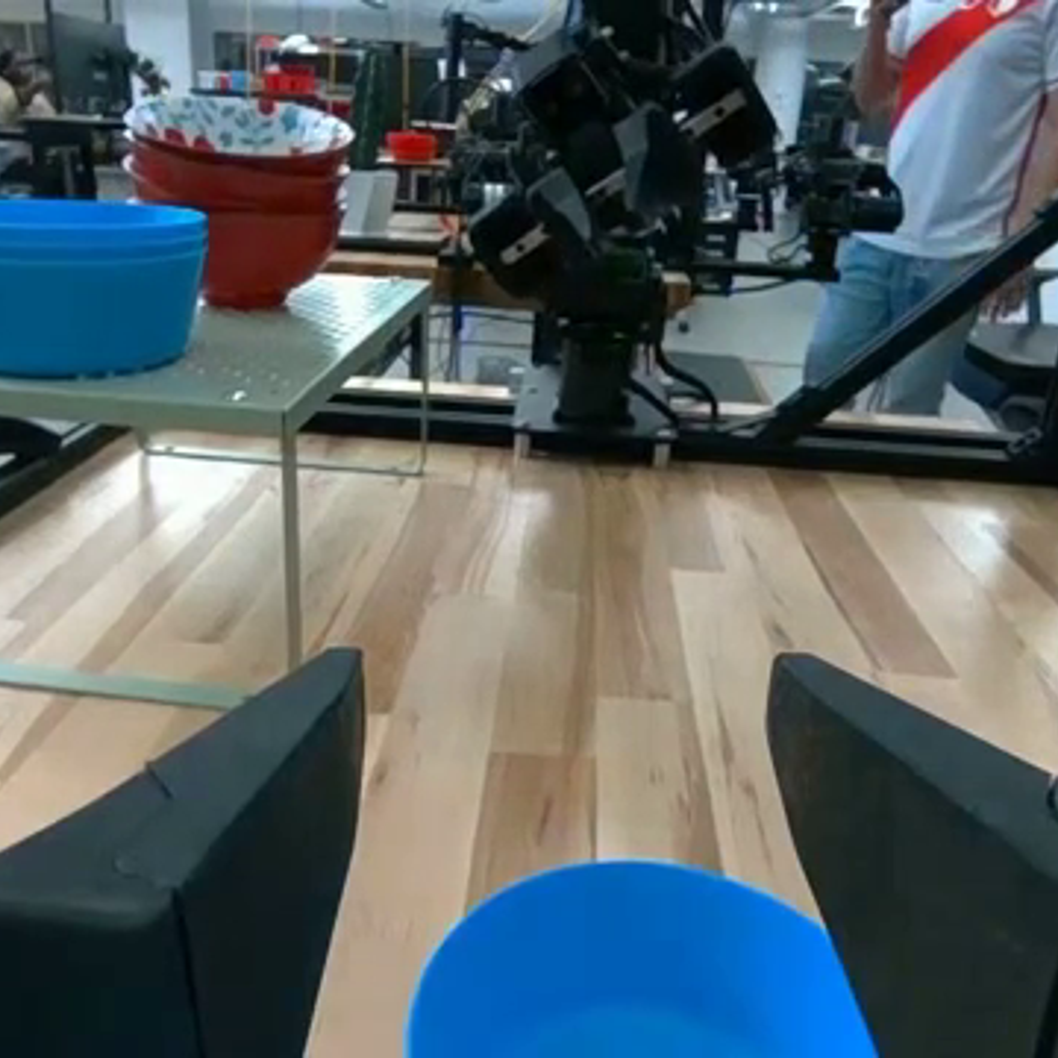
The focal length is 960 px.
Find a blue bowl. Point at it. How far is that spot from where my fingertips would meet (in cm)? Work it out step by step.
Where the fingertips would meet: at (586, 704), depth ≈ 11.0 cm
Blue bowl: at (36, 318), depth ≈ 35.8 cm
Ahead = object depth − fingertip depth = 35.8 − 11.0 = 24.8 cm
Right of the fingertips ≈ -18.5 cm
Down from the fingertips ≈ -10.2 cm
Total distance = √(ahead² + right² + down²) = √(24.8² + (-18.5)² + (-10.2)²) = 32.6 cm
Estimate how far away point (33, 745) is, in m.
0.387
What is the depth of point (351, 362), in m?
0.451
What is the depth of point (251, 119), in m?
0.505
